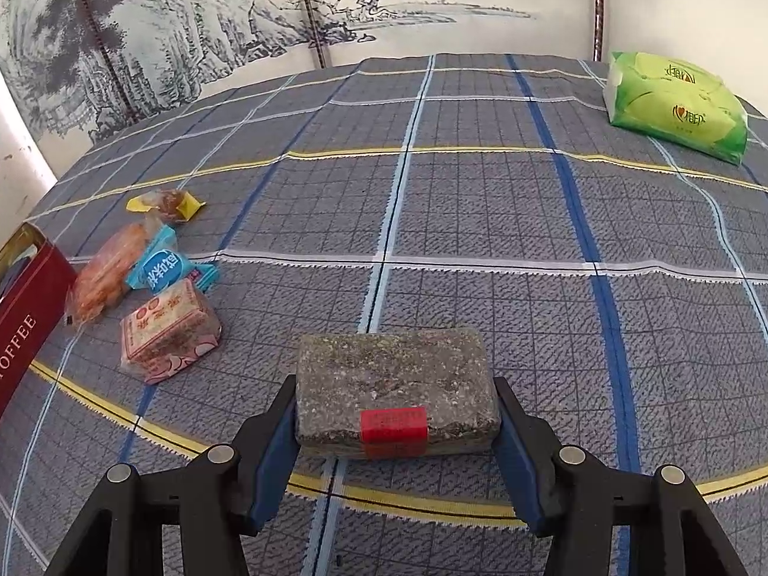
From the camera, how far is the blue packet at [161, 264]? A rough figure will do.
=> About 17 centimeters
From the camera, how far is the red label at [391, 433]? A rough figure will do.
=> About 9 centimeters
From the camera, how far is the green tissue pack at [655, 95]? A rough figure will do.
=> About 21 centimeters
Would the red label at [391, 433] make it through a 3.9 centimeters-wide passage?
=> Yes
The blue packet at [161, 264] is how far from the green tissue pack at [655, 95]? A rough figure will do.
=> About 36 centimeters
